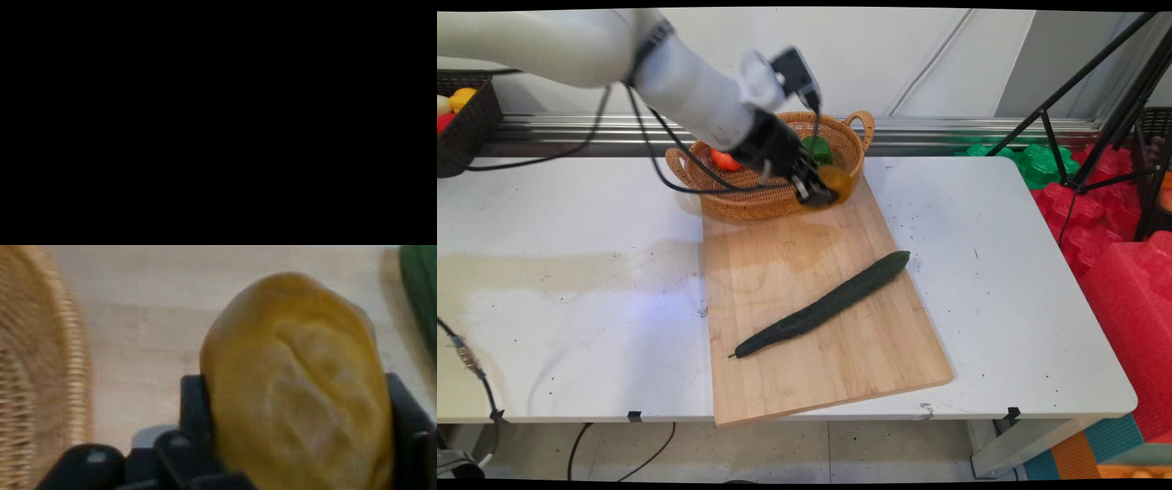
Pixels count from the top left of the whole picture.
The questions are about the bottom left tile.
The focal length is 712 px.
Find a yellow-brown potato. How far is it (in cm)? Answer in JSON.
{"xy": [300, 396], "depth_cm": 15.4}
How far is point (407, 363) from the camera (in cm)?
36.8
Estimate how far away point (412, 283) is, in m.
0.353
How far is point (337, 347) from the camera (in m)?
0.158
